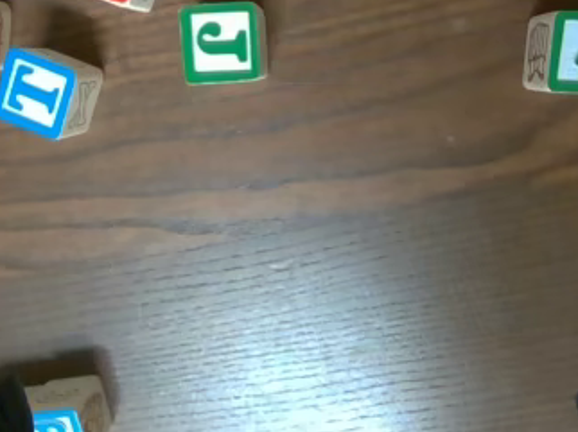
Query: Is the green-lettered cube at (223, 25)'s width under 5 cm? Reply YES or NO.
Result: YES
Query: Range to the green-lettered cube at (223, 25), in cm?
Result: 22.5 cm
